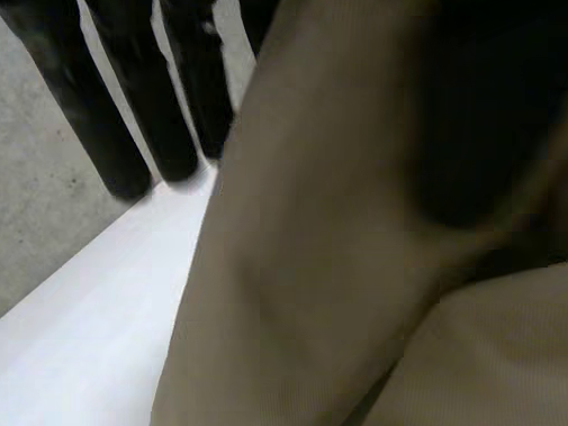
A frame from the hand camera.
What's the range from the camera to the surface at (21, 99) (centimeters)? 54.4 cm
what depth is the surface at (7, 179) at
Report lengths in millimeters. 520 mm
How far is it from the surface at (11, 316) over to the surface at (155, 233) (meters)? 0.201 m
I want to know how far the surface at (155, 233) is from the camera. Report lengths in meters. 0.451 m
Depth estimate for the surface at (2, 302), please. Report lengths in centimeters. 50.0 cm
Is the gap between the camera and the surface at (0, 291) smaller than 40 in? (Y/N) Y
